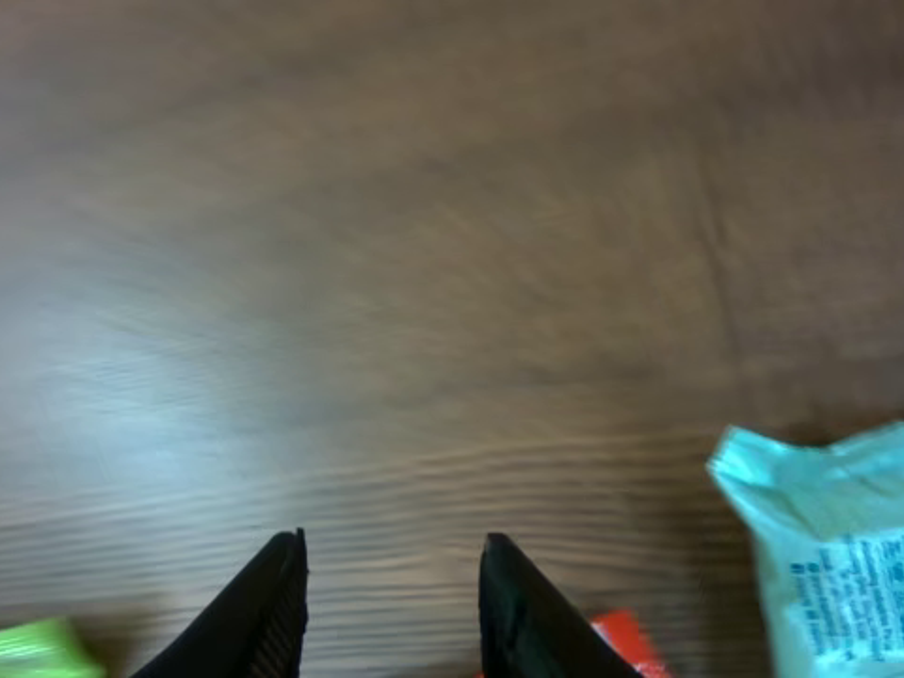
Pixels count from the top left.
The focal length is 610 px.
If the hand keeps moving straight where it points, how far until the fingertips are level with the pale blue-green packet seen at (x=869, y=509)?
0.4 in

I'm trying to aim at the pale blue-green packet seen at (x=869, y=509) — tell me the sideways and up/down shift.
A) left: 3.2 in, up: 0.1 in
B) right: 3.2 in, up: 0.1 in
B

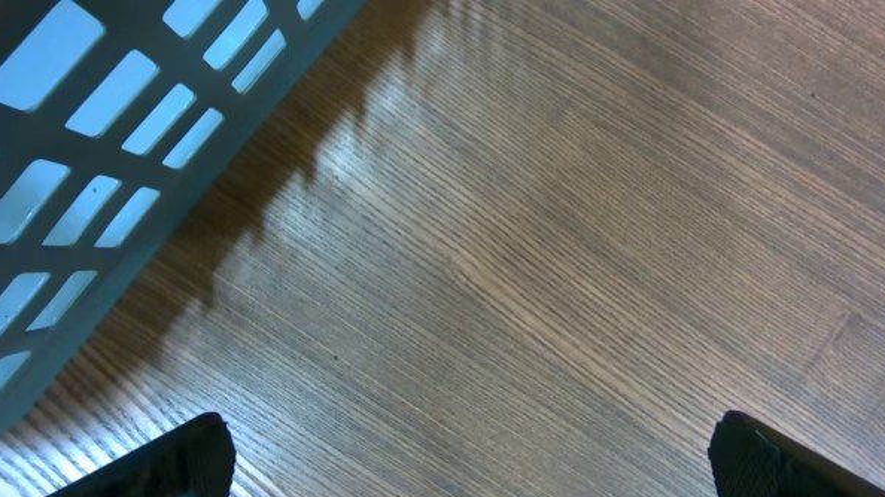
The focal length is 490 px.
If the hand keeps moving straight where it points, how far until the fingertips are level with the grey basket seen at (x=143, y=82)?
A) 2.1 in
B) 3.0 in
B

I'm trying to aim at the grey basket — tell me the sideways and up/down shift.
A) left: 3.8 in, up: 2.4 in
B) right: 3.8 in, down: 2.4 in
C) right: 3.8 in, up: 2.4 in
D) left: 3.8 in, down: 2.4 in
A

